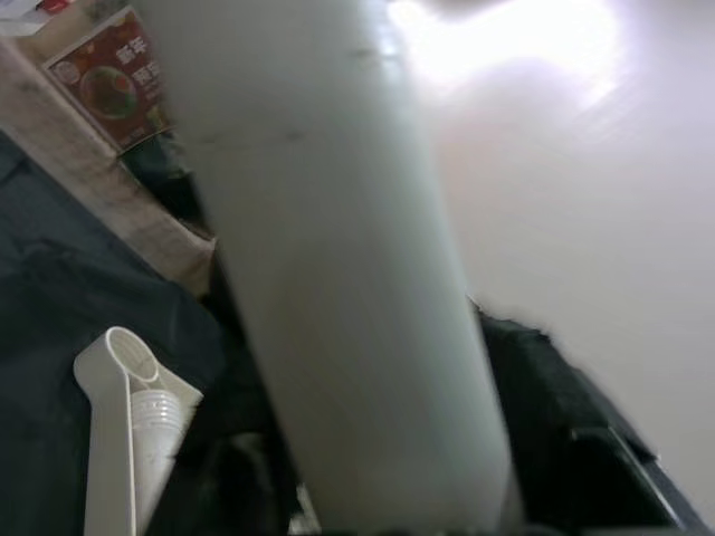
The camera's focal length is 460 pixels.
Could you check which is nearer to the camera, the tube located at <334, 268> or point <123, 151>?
The tube located at <334, 268>
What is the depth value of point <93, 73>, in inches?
Roughly 31.6 in
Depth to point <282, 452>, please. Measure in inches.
Roughly 2.5 in
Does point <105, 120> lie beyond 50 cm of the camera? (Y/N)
Y
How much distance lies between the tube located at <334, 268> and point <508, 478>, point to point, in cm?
Roughly 3.7 cm
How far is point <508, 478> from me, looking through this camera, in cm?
Roughly 6.2 cm
